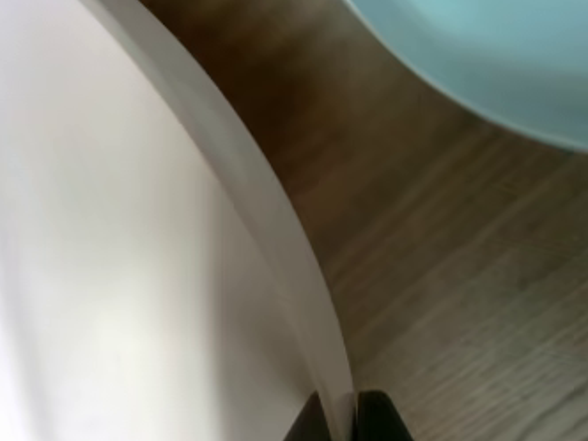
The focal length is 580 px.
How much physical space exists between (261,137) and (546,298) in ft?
0.306

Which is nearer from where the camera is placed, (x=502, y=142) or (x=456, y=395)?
(x=502, y=142)

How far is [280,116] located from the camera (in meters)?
0.159

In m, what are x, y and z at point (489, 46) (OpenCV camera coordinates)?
(0.049, -0.044, 0.141)

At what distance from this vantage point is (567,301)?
0.158m

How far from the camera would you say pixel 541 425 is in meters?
0.173

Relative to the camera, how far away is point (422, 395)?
17.8 centimetres

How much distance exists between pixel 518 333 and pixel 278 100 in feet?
0.317

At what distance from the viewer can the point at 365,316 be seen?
17.3cm

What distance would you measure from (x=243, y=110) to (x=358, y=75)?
33 millimetres

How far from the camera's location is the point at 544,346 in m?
0.164

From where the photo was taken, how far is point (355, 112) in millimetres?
154

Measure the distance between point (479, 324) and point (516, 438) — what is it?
4.2 cm

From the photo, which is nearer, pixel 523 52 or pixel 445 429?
pixel 523 52

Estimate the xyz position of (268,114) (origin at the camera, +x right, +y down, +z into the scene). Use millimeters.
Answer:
(-7, -29, 159)

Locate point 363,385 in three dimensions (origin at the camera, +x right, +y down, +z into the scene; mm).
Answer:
(22, 52, 180)

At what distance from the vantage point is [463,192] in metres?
0.155

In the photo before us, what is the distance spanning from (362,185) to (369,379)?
0.206ft

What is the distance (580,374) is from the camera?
0.539 feet

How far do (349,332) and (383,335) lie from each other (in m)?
0.010

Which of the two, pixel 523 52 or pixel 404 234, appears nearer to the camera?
pixel 523 52
